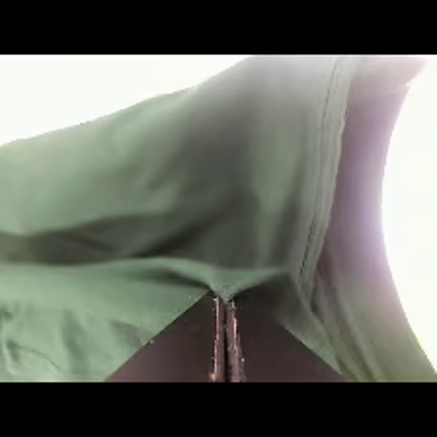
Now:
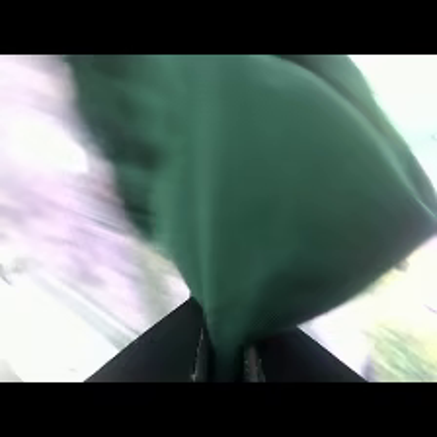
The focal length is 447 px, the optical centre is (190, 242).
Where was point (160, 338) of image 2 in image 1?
on the gripper
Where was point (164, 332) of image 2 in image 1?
on the gripper
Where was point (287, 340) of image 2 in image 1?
on the gripper
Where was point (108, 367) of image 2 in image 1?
on the gripper
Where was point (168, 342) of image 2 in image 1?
on the gripper
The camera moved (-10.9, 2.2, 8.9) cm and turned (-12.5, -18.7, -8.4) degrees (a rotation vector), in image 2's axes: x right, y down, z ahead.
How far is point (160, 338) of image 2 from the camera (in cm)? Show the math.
In image 1: it moves with the camera, so can't triangulate
Depth by eye ~ 12.5 cm
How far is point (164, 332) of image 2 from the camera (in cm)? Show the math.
In image 1: it moves with the camera, so can't triangulate
Depth by eye ~ 12.8 cm
